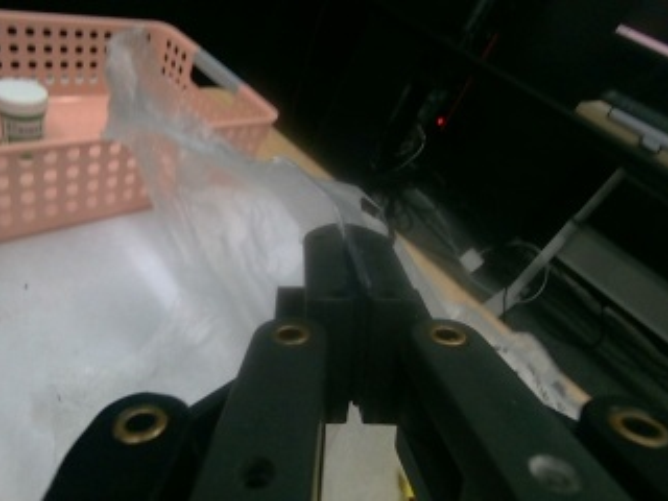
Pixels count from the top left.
Checking: how far is the basket near (21, 178) from my camera right now? Measure in metres. Digits only. 0.28
Please give distance of the basket near (21, 178) from the surface at (531, 270). Measure in metres. Digits only. 1.57
Tell me the distance from the viewpoint to the surface at (573, 82). Measure in metres. Digits only. 1.64
At what distance from the camera does the surface at (443, 424) appear? Measure in metres. Digits only. 0.06
Find the distance between the surface at (451, 230) and the camera. Measure in metres. Digits only. 1.94
what is distance of the surface at (502, 120) to the camera
Measure in metres. Digits only. 1.78
